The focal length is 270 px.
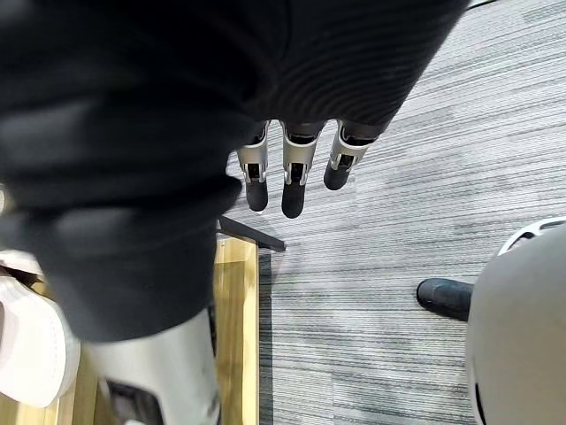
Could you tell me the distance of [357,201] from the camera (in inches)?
23.95

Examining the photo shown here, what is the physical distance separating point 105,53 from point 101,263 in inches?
1.25

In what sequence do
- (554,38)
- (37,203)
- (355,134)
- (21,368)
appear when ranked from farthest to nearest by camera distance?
(554,38)
(21,368)
(355,134)
(37,203)

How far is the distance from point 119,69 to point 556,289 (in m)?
0.220

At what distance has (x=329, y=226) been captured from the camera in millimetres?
629

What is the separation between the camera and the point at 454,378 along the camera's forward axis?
46.4 centimetres

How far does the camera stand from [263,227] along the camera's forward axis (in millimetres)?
715

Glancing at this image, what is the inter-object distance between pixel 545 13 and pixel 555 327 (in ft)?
2.368

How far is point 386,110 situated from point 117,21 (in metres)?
0.072

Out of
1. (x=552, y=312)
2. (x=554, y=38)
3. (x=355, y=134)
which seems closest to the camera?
(x=355, y=134)

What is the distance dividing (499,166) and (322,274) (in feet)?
1.317

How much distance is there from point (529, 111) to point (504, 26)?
20.8 cm

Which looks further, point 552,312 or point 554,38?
point 554,38

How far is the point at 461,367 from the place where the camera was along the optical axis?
18.23 inches

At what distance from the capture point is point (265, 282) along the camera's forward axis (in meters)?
0.680

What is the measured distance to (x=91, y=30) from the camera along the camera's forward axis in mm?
34

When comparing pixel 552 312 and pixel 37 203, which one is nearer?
pixel 37 203

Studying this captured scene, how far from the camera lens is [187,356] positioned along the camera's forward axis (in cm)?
6.1

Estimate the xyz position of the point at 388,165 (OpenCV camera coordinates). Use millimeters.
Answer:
(252, -127, 593)

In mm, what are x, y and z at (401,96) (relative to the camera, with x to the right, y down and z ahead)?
(36, -36, 77)

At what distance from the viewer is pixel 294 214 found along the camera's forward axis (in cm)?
18.8

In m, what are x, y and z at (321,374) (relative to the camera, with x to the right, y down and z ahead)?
(0.099, 0.327, 0.571)

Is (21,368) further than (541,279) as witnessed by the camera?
Yes
